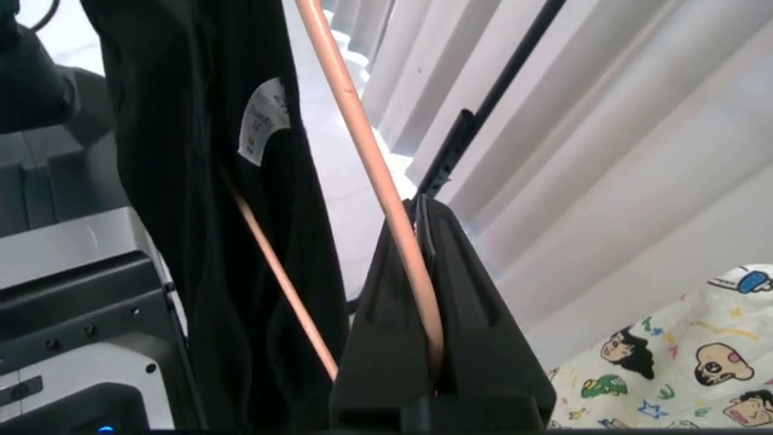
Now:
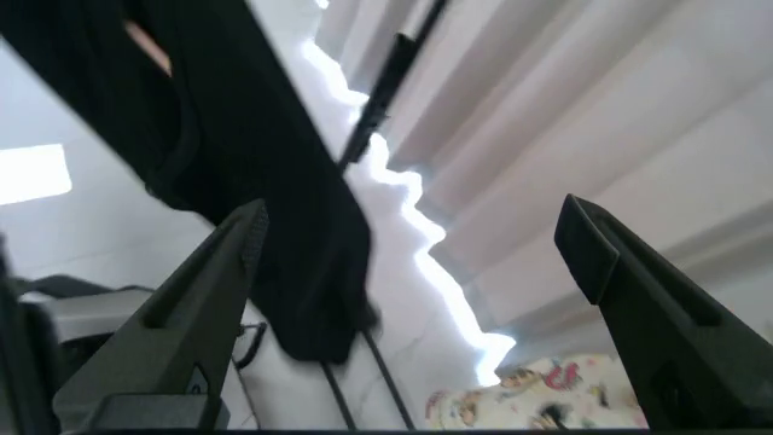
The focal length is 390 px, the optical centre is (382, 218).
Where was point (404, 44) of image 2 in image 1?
[468, 118]
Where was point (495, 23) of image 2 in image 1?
[537, 93]
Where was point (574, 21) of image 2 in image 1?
[612, 90]
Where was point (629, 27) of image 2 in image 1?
[667, 95]
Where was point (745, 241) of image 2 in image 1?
out of view
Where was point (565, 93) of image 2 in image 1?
[609, 154]
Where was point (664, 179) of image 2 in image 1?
[718, 233]
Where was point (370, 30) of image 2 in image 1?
[415, 101]
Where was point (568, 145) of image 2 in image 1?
[615, 202]
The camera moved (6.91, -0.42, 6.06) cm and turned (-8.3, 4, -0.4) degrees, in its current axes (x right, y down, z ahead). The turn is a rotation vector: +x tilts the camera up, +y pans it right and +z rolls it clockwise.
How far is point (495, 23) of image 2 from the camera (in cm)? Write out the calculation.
In image 1: (537, 93)
Lens distortion: small
Without the rotation = (537, 93) rotated by (8.3, -4, 0.4) degrees = (515, 32)
Shift in x = 515 − 495 = 20 px
Pixels from centre = 515 − 382 = 133 px
Depth = (focal length × move right − pixels from centre × move ahead) / shift = (390 × 6.91 − 133 × 6.06) / 20 = (2694.9 − 805.98) / 20 = 1888.92 / 20 = 94.4 cm
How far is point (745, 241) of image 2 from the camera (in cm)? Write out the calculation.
In image 1: out of view, so can't triangulate
Depth ≈ 66.3 cm
